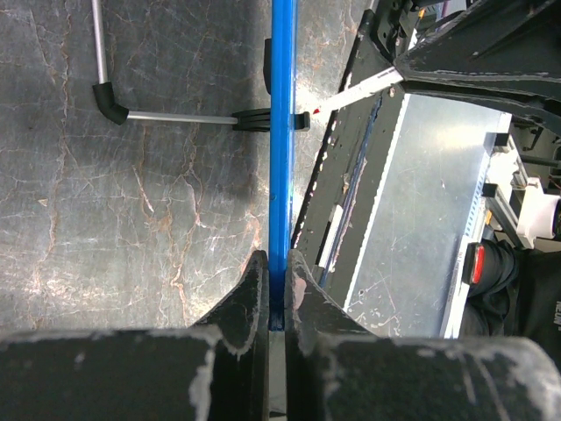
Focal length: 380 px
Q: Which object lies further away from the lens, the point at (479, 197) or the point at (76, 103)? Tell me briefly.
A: The point at (479, 197), it's more distant.
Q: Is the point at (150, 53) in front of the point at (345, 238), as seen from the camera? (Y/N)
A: Y
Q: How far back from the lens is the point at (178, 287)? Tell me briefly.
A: The depth is 28.3 centimetres.
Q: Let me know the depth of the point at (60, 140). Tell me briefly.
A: 21.3 centimetres, roughly.
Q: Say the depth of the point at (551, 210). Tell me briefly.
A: The point at (551, 210) sits about 92.6 centimetres away.
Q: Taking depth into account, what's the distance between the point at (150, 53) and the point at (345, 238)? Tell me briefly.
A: Somewhere around 27.9 centimetres.
